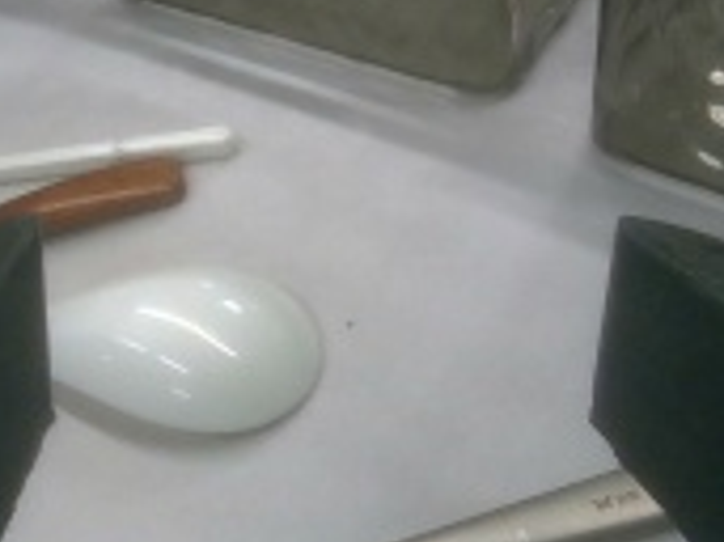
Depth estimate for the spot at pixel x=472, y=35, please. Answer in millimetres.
238 mm
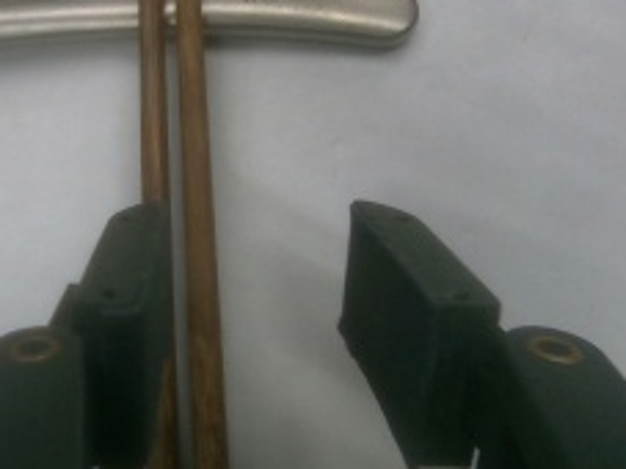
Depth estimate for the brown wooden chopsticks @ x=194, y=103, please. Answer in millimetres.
128 mm
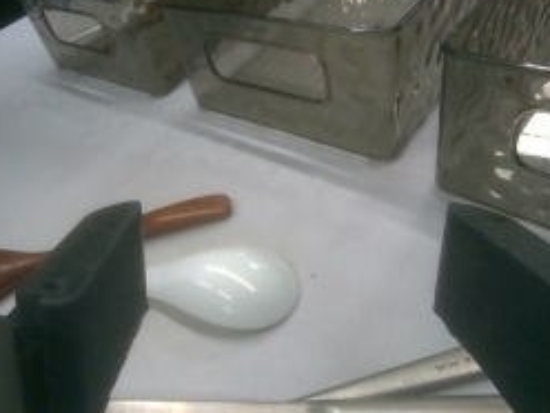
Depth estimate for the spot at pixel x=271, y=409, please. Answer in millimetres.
170 mm
